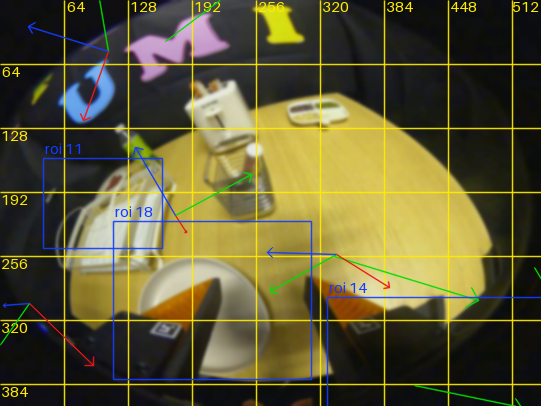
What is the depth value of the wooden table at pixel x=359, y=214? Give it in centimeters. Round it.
about 23 cm

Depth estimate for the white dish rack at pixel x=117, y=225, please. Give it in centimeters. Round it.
about 36 cm

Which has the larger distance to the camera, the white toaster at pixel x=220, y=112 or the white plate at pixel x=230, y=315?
the white toaster

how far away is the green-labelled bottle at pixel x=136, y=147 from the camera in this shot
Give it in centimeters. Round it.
about 39 cm

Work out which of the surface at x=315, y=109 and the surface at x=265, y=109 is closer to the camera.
the surface at x=315, y=109

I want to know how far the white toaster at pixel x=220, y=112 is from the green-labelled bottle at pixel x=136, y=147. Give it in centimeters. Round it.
about 28 cm

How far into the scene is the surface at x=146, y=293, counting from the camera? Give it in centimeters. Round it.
about 20 cm

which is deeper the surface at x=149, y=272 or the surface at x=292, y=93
the surface at x=292, y=93

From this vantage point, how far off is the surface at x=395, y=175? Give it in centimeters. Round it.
about 26 cm

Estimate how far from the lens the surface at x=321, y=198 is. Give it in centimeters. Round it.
about 27 cm

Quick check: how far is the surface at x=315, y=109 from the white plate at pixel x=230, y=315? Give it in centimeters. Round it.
about 52 cm

